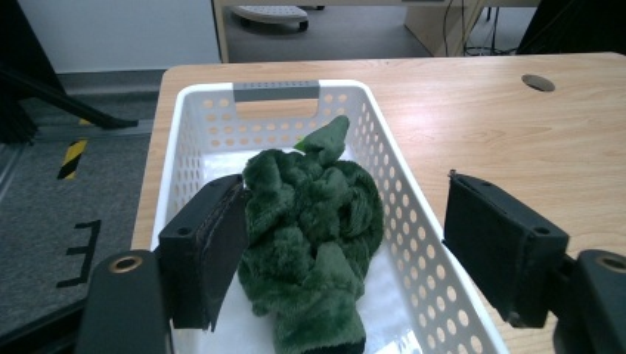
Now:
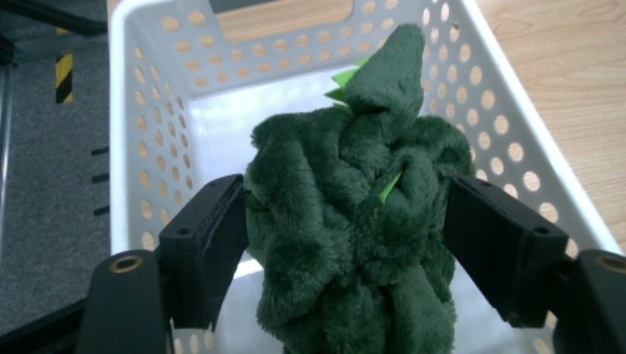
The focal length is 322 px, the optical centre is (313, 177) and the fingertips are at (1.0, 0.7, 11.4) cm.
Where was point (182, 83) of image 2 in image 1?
[203, 142]
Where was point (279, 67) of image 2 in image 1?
[267, 141]
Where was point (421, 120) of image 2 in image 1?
[344, 161]
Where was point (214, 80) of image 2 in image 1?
[224, 143]
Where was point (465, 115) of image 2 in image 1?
[383, 184]
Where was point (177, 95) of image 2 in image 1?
[198, 148]
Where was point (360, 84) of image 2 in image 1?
[311, 137]
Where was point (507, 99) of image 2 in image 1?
[399, 170]
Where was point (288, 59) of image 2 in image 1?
[274, 137]
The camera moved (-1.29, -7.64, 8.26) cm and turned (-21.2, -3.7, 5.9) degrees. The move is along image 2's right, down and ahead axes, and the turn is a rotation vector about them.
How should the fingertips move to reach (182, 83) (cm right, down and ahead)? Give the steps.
Match in image 1: (203, 142)
Lens distortion: small
Without the rotation = (203, 142) rotated by (21.2, 3.7, -5.9) degrees = (205, 25)
Shift in y = 25 - 83 = -58 px
Pixels from centre = 25 - 177 = -152 px
Depth = (focal length * move down - pixels from centre * move ahead) / shift = (322 * (-7.64) - (-152) * 8.26) / (-58) = (-2460.08 - (-1255.52)) / (-58) = -1204.56 / (-58) = 20.8 cm
Right of the camera = (x - centre x) * depth / focal length = (182 - 313) * 20.8 / 322 = -8.5 cm
Down from the camera = (y - centre y) * depth / focal length = (83 - 177) * 20.8 / 322 = -6.1 cm
From the fingertips = (right, down, depth) - fingertips = (-8.5, -6.1, 20.8) - (1.0, 0.7, 11.4) = (-9.5, -6.8, 9.4) cm
Would closing now pinch that exact spot? no
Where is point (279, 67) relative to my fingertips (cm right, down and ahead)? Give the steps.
Match in image 1: (267, 141)
Lens distortion: small
Without the rotation = (267, 141) rotated by (21.2, 3.7, -5.9) degrees = (274, 15)
Shift in y = 15 - 67 = -52 px
Pixels from centre = 15 - 177 = -162 px
Depth = (focal length * move down - pixels from centre * move ahead) / shift = (322 * (-7.64) - (-162) * 8.26) / (-52) = (-2460.08 - (-1338.12)) / (-52) = -1121.96 / (-52) = 21.6 cm
Right of the camera = (x - centre x) * depth / focal length = (279 - 313) * 21.6 / 322 = -2.3 cm
Down from the camera = (y - centre y) * depth / focal length = (67 - 177) * 21.6 / 322 = -7.4 cm
From the fingertips = (right, down, depth) - fingertips = (-2.3, -7.4, 21.6) - (1.0, 0.7, 11.4) = (-3.3, -8.1, 10.2) cm
Would closing now pinch that exact spot? no
